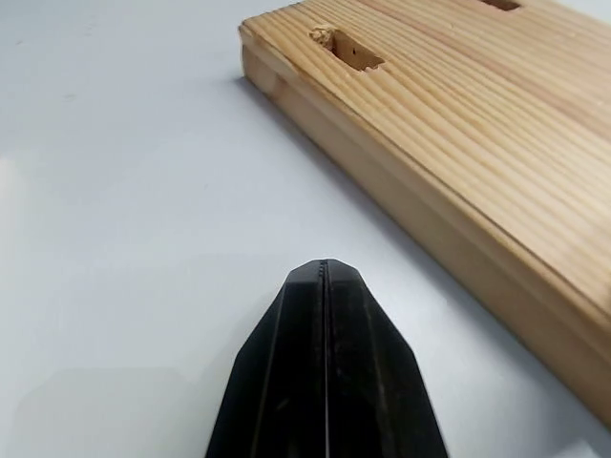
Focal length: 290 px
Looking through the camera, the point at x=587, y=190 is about 9 cm away.
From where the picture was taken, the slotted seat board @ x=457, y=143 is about 10 cm away.
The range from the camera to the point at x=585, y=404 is 8 cm.
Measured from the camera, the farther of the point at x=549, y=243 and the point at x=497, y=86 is the point at x=497, y=86.
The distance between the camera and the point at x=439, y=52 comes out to 13 cm.
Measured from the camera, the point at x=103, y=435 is 7 cm away.
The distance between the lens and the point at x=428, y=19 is 14 cm.
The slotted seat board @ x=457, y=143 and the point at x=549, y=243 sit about 4 cm from each other.
